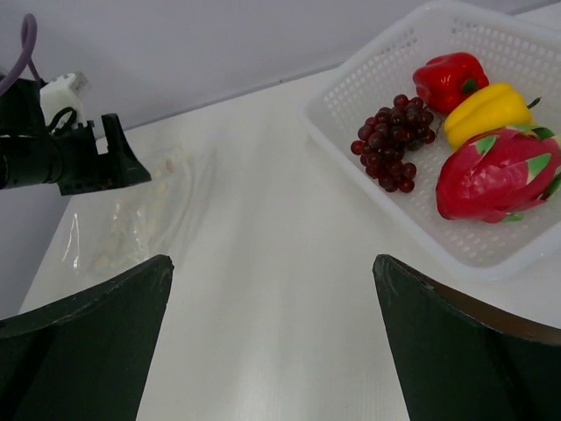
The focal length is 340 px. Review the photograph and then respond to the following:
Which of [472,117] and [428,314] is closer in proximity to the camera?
[428,314]

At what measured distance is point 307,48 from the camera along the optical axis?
0.657 meters

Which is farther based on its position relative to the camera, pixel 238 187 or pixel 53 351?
pixel 238 187

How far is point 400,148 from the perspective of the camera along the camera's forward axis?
0.449 meters

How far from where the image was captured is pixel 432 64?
0.461m

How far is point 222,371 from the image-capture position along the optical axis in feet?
1.528

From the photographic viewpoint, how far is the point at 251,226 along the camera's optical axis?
56.2cm

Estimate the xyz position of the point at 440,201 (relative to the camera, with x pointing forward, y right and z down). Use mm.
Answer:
(380, 178, -14)

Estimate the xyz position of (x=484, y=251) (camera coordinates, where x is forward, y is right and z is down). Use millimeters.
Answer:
(386, 231, 43)

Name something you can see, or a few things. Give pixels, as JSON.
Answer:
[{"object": "white mesh basket", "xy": [368, 70]}]

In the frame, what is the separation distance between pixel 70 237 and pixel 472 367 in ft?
2.902

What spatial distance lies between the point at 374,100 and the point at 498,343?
50.8cm

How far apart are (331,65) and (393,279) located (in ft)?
2.099

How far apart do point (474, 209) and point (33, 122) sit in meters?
0.476

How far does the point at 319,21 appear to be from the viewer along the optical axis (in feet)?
1.987

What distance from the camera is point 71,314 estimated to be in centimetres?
8.2

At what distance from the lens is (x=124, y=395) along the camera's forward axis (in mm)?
104

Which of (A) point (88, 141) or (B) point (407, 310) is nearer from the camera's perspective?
(B) point (407, 310)
